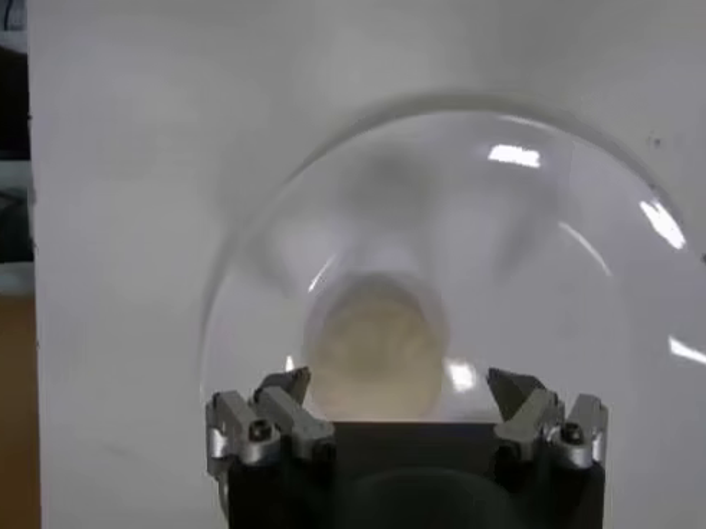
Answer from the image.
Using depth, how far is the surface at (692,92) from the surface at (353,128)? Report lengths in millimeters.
228 millimeters.
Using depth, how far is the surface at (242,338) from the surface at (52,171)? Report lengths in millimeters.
159 millimeters.
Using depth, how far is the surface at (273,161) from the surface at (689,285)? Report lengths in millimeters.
266 millimeters.
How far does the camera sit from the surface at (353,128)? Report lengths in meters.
0.299 meters.
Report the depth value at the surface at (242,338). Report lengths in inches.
10.9 inches.
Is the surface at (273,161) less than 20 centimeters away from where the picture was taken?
No.
